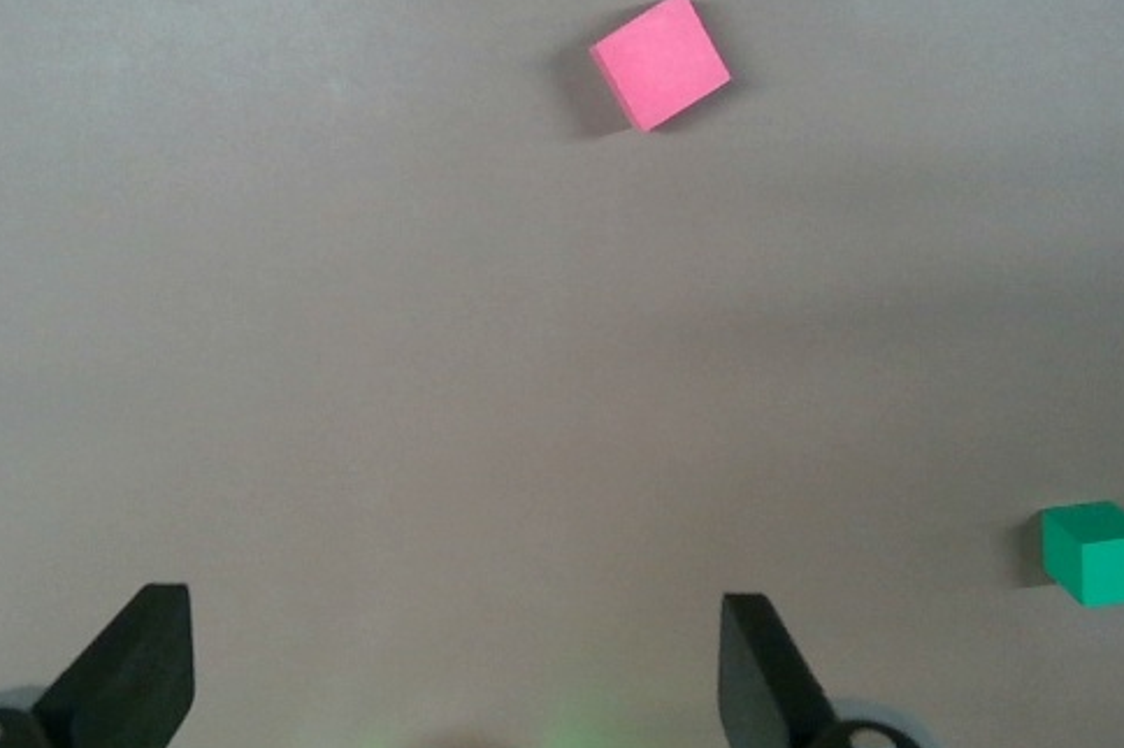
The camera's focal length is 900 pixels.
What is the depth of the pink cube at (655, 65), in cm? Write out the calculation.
Actual size ~ 6.1 cm
Opposite edges: (614, 90), (706, 35)
Apparent size = sqrt((706 - 614)**2 + (90 - 35)**2) = 107 px
Distance = focal length * actual size / apparent size = 900 * 6.1 / 107 = 51.3 cm
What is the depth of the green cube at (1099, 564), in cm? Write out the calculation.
Actual size ~ 7.0 cm
Opposite edges: (1096, 502), (1102, 604)
Apparent size = sqrt((1102 - 1096)**2 + (604 - 502)**2) = 102 px
Distance = focal length * actual size / apparent size = 900 * 7.0 / 102 = 61.8 cm
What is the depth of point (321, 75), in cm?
59.0
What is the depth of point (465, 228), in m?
0.612
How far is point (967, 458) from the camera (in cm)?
64.0
